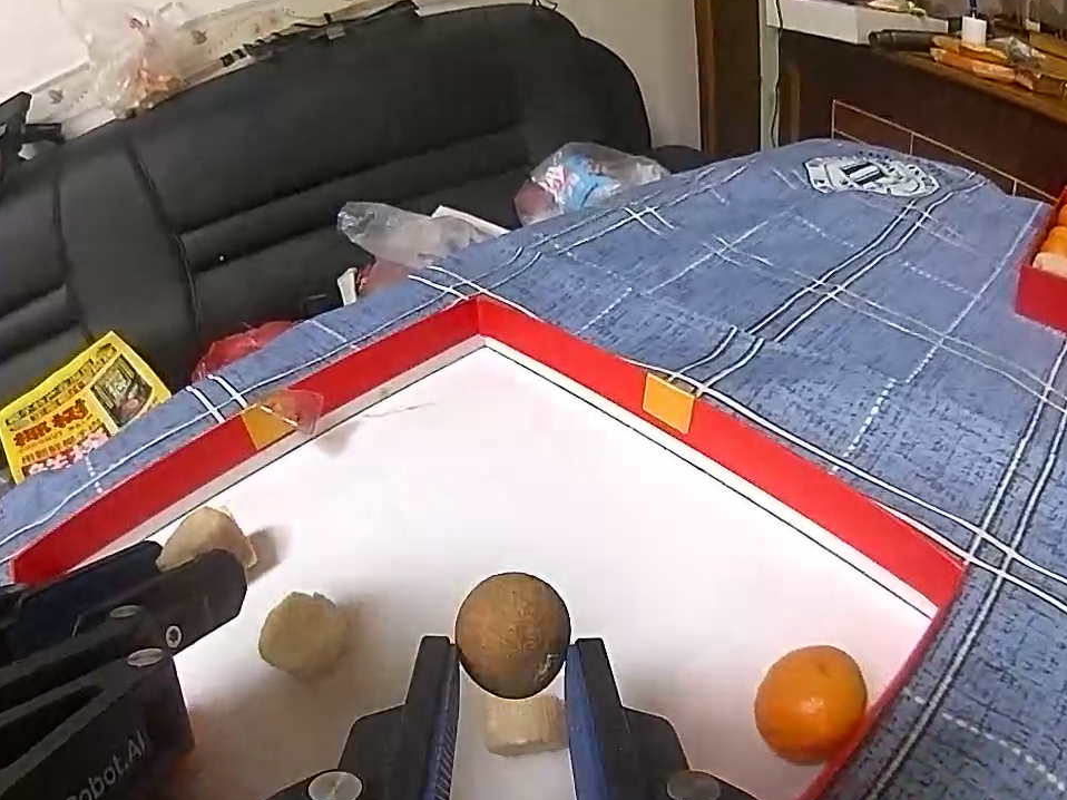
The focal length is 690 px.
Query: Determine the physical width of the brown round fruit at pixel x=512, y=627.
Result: 2.0 centimetres
